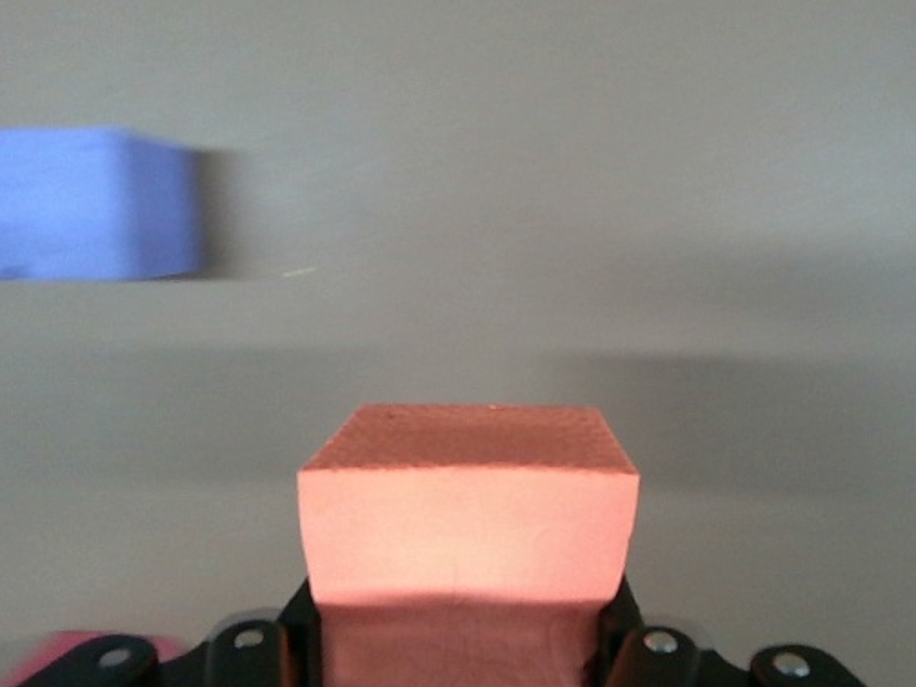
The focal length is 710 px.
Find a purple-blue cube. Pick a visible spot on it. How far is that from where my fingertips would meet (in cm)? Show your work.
Where the fingertips would meet: at (472, 603), depth ≈ 16.4 cm
Purple-blue cube: at (60, 202), depth ≈ 27.8 cm
Ahead = object depth - fingertip depth = 27.8 - 16.4 = 11.4 cm
Right of the fingertips ≈ -17.1 cm
Down from the fingertips ≈ -11.6 cm
Total distance = √(ahead² + right² + down²) = √(11.4² + (-17.1)² + (-11.6)²) = 23.6 cm
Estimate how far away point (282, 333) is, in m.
0.341
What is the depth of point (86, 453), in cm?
34.9
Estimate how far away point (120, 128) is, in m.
0.326
